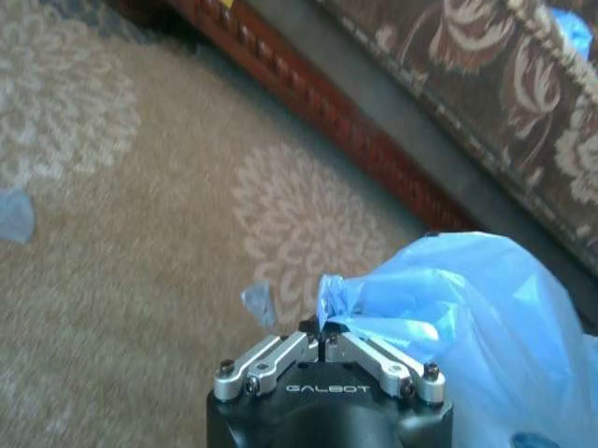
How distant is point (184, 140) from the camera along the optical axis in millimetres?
543

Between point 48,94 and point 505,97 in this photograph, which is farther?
point 505,97

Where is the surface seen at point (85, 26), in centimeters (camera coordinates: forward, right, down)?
(54.0, -39.0, -26.9)

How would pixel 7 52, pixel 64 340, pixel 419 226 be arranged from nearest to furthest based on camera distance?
pixel 64 340, pixel 7 52, pixel 419 226

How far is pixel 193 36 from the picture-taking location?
74.7 centimetres

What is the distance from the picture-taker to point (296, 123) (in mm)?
833

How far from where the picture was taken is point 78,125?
1.401 ft

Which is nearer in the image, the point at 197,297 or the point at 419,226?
the point at 197,297

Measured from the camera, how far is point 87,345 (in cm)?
30.4

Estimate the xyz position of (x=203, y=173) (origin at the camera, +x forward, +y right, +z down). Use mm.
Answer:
(529, -175, -71)

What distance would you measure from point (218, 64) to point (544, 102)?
70.1cm

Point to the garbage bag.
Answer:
(466, 309)

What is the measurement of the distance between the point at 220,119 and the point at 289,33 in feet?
0.632

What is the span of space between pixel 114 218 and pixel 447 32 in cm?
56.4

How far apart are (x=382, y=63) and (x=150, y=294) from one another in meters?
0.484

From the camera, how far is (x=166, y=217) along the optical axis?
1.441ft

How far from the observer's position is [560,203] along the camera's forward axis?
655 millimetres

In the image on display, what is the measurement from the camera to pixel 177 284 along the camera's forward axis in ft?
1.301
